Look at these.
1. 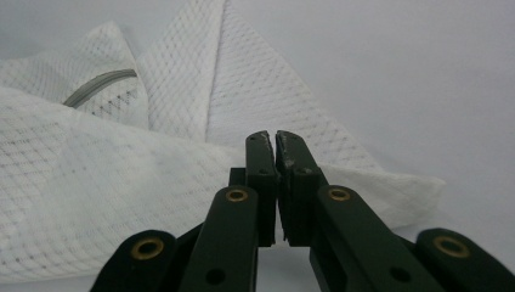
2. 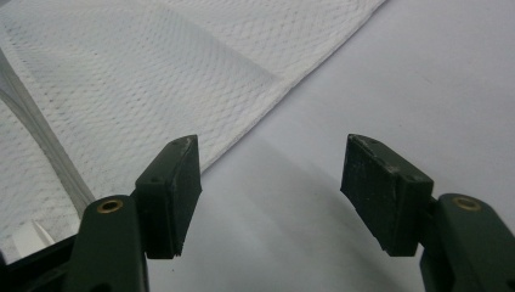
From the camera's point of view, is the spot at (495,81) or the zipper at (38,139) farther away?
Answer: zipper at (38,139)
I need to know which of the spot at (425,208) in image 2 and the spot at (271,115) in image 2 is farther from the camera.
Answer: spot at (271,115) in image 2
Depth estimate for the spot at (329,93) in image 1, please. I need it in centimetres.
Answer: 16.6
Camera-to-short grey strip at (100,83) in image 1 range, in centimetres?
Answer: 20.7
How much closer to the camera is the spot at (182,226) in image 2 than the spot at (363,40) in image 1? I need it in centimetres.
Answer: 10.1
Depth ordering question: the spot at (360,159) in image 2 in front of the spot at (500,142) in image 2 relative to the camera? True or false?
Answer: True
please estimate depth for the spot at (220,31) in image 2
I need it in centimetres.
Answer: 19.7
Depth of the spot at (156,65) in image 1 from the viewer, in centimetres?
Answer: 20.5
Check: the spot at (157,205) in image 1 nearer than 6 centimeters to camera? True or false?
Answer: False
